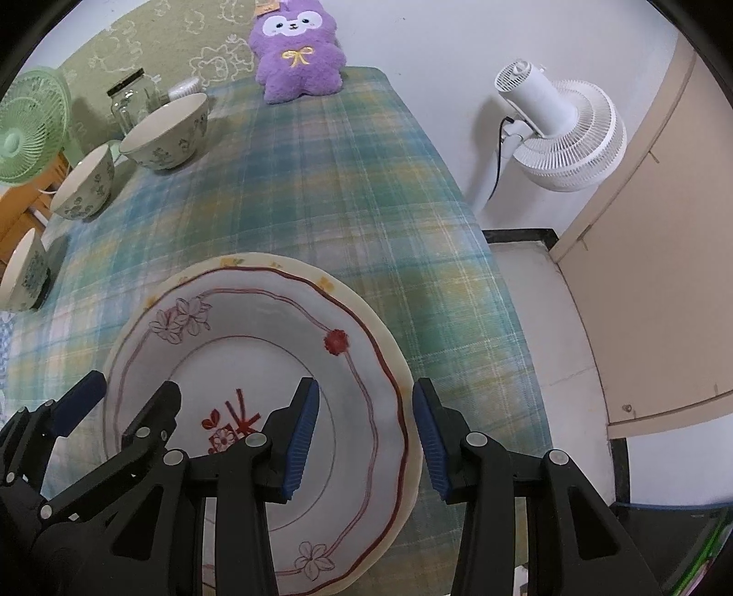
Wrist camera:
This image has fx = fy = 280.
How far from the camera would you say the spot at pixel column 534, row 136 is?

approx. 15.6 inches

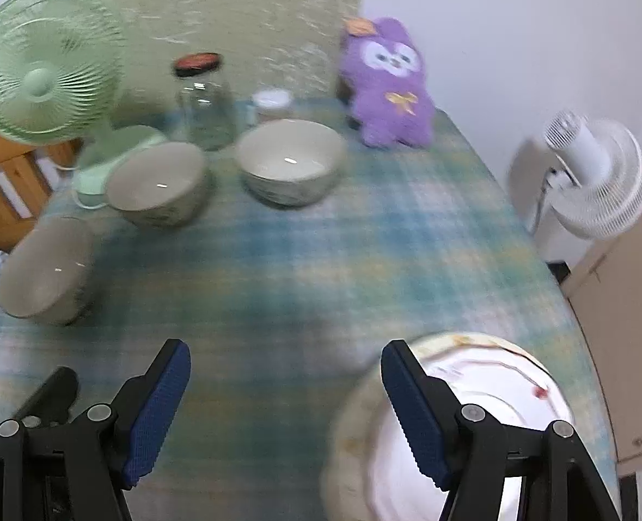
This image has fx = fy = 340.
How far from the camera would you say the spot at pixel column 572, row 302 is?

approx. 44.8 inches

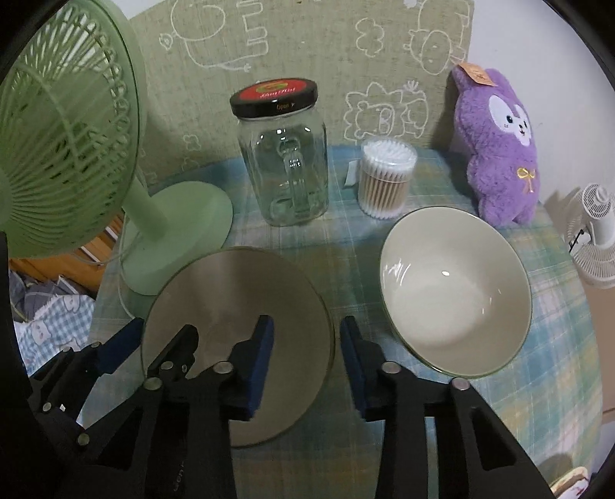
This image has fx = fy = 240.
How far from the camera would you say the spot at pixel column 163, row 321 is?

approx. 5.5 inches

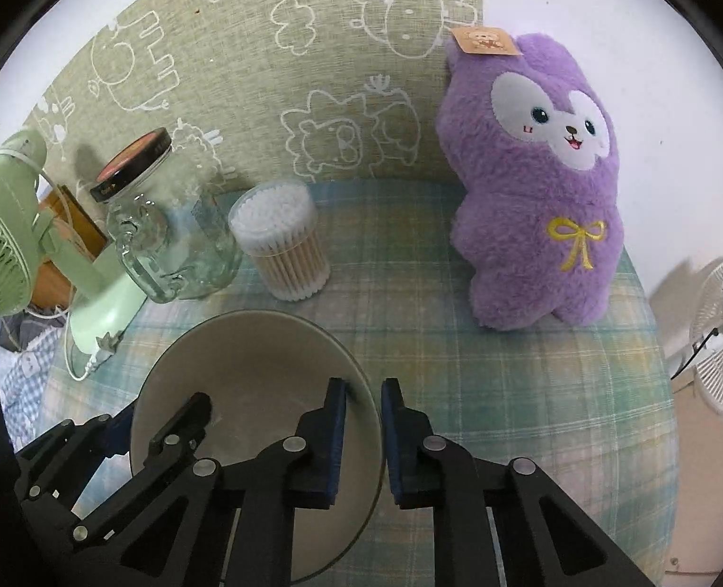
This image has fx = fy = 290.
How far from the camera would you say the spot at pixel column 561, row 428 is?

approx. 5.4 inches

